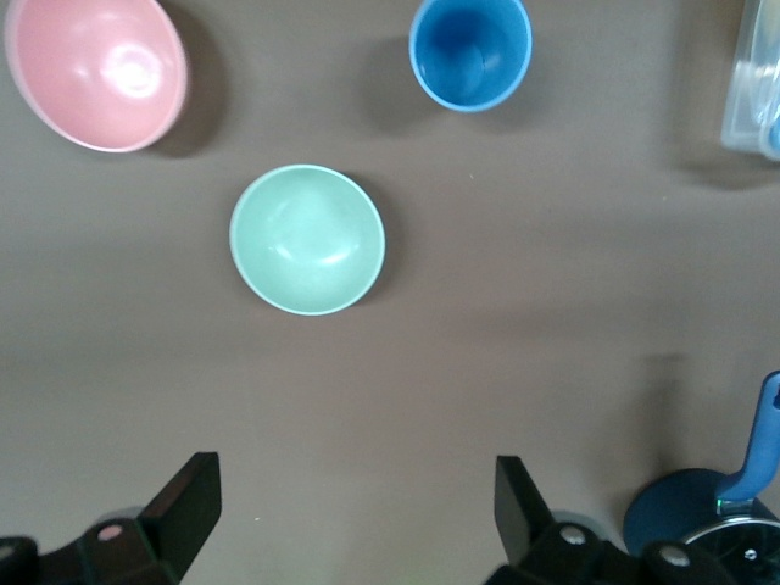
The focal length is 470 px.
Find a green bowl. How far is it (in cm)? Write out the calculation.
Pixel: (307, 232)
Edges: (230, 240), (384, 240)
Size in the image = 384 − 230 = 154 px
Physical size ≈ 13.6 cm
Depth = focal length × physical size ÷ size in the image = 470 × 13.6 ÷ 154 = 41.5 cm
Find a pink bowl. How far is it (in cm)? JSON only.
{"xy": [99, 66], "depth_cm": 40.8}
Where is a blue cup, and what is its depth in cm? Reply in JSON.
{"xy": [469, 45], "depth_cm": 40.0}
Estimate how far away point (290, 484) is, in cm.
55.9
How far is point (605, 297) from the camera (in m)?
0.484
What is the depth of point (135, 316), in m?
0.495
